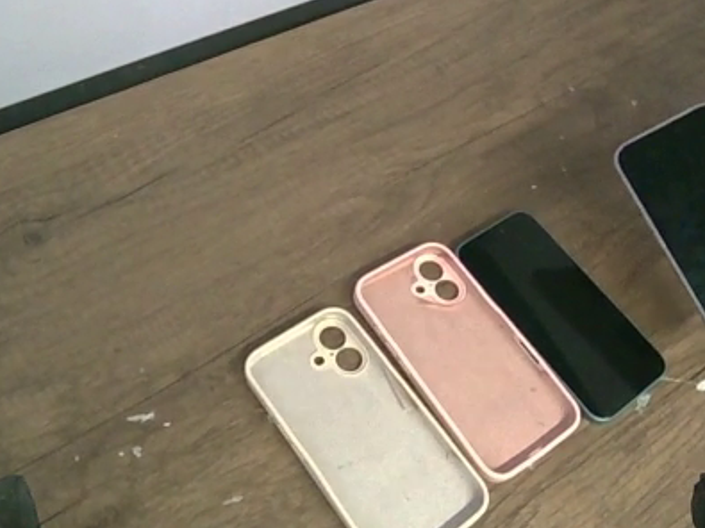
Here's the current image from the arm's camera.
The photo places the spot at pixel x=329, y=280 at a depth of 460mm.
The distance from the camera to the spot at pixel x=11, y=448 is 381mm.
In the real scene, the spot at pixel x=329, y=280 and the spot at pixel x=688, y=505 are separated by 256mm, point to point.
In this image, the depth of the spot at pixel x=361, y=277 is roughly 464mm.
Measured in 3D, the distance from the spot at pixel x=11, y=448 to the spot at pixel x=166, y=9 is 343mm.
The distance from the camera to the spot at pixel x=166, y=9 comes out to 544mm.
